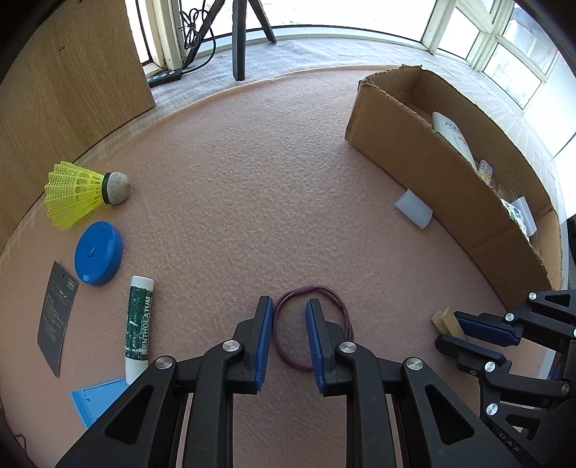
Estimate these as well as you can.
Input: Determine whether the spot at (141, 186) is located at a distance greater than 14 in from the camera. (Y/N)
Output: N
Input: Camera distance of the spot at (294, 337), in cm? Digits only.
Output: 12.1
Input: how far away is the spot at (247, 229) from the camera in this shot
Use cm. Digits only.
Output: 14.3
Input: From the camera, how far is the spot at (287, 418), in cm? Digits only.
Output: 10.1
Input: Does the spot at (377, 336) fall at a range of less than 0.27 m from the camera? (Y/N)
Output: Y
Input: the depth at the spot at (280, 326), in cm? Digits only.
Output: 12.3
